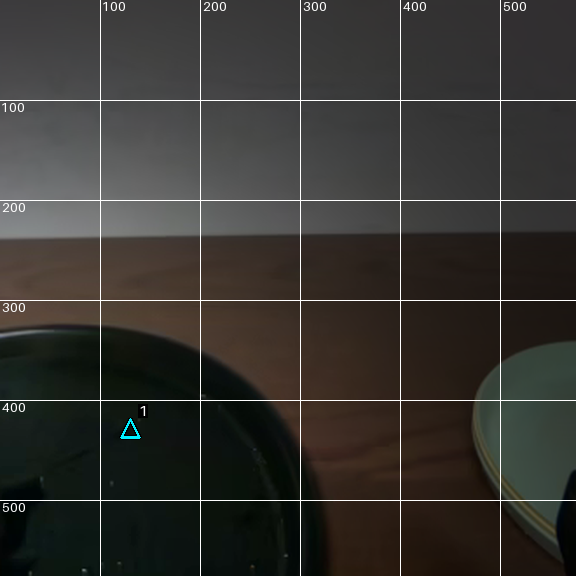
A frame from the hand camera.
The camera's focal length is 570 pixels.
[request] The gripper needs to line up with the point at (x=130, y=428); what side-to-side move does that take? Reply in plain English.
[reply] 0.093 m to the left, more or less.
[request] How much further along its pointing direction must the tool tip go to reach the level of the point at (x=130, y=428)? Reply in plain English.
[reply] 0.227 m along the approach axis.
